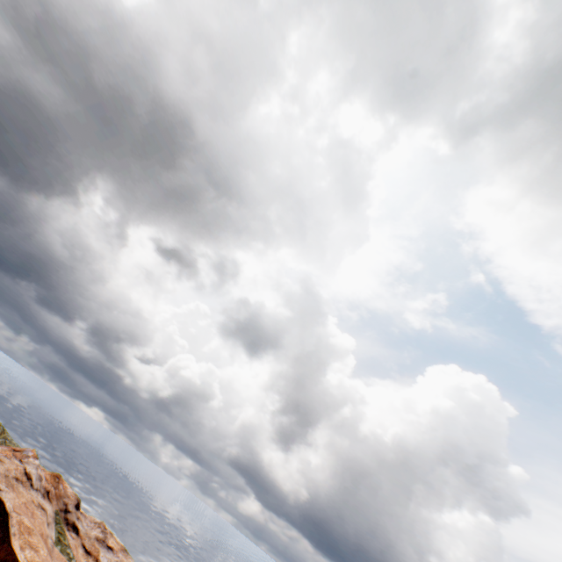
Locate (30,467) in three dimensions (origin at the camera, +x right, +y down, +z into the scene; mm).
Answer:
(-27937, 20793, 31312)

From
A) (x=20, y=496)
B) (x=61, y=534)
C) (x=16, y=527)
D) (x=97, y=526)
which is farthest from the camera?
(x=97, y=526)

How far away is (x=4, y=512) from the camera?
21.8 meters

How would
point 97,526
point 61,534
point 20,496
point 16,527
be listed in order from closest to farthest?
point 16,527 < point 20,496 < point 61,534 < point 97,526

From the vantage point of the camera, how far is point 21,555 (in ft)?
69.8

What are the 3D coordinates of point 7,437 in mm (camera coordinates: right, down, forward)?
(-36048, 20656, 37031)

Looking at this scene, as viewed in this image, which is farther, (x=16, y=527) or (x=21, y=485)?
(x=21, y=485)

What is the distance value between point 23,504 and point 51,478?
8.92 metres

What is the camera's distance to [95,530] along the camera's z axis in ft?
125

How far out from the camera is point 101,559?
3634 cm

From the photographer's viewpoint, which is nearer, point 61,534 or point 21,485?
point 21,485

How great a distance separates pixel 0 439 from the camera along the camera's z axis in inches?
1419

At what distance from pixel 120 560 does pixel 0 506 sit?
27.2 m

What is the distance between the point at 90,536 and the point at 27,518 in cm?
1549

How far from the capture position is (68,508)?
35531 millimetres

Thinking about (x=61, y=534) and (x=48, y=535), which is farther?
(x=61, y=534)

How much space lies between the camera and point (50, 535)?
30.5 m

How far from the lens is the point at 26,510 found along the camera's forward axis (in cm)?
2767

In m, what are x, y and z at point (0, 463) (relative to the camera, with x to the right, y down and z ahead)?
(-28.21, 18.32, 28.25)

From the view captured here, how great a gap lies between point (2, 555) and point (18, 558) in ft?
3.69

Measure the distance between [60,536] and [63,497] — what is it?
4.34m

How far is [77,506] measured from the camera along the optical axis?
122 feet

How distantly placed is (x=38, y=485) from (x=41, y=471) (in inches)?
56.5
